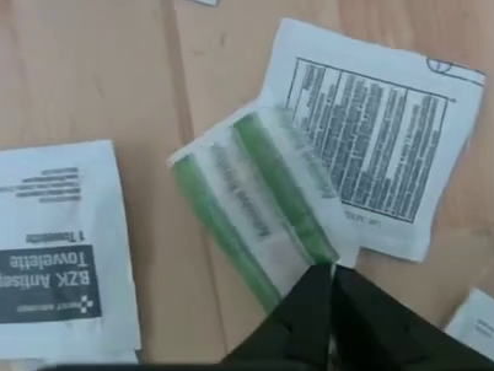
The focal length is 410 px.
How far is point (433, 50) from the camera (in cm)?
9.8
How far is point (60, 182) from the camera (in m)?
0.10
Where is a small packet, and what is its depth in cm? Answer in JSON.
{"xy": [31, 199], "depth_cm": 10.1}
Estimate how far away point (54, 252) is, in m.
0.10
